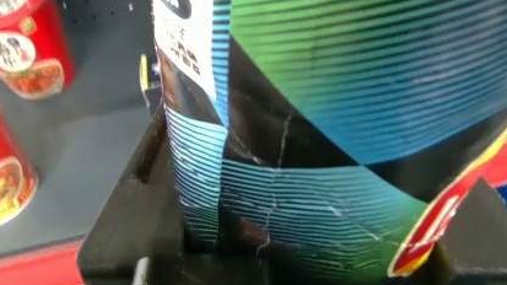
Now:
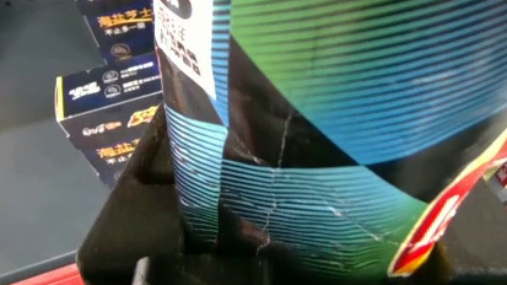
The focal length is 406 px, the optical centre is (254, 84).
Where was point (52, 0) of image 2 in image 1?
[129, 15]
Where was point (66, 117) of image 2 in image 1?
[149, 87]
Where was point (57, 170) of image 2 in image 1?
[129, 151]
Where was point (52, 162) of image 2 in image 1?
[125, 145]
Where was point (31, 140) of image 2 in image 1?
[108, 126]
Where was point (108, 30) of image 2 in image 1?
hidden
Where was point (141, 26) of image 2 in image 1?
hidden
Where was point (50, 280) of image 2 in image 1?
hidden
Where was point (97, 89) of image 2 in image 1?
hidden
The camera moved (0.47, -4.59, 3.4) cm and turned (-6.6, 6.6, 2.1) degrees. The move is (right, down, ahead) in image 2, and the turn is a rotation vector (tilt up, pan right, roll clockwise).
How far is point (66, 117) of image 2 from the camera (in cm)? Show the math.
Match in image 1: (149, 87)
Lens distortion: small
Without the rotation = (149, 87) rotated by (6.6, -6.6, -2.1) degrees = (96, 44)
Disparity in y = 44 - 117 = -73 px
Pixels from centre = 44 - 84 = -40 px
Depth = (focal length × move down - pixels from centre × move ahead) / disparity = (406 × (-4.59) - (-40) × 3.4) / (-73) = (-1863.54 - (-136)) / (-73) = -1727.54 / (-73) = 23.7 cm
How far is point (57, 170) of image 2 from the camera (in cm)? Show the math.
Match in image 1: (129, 151)
Lens distortion: small
Without the rotation = (129, 151) rotated by (6.6, -6.6, -2.1) degrees = (80, 111)
Disparity in y = 111 - 170 = -59 px
Pixels from centre = 111 - 84 = 27 px
Depth = (focal length × move down - pixels from centre × move ahead) / disparity = (406 × (-4.59) - 27 × 3.4) / (-59) = (-1863.54 - 91.8) / (-59) = -1955.34 / (-59) = 33.1 cm
